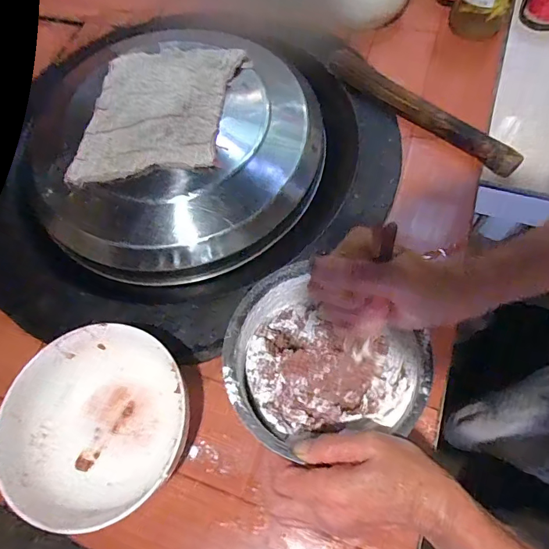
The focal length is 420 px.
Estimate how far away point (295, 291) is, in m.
0.340
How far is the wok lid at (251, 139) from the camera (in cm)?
59.2
